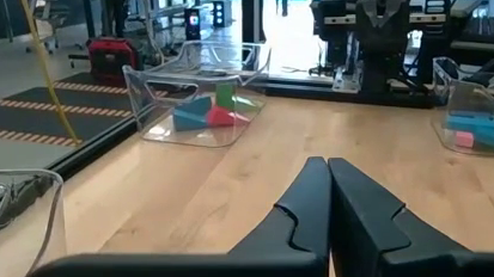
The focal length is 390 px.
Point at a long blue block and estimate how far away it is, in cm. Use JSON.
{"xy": [187, 122], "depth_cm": 61.0}
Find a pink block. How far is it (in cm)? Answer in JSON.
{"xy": [464, 136], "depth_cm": 56.8}
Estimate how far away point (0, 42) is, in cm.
478.0
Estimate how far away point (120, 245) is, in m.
0.36
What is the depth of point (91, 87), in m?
3.67
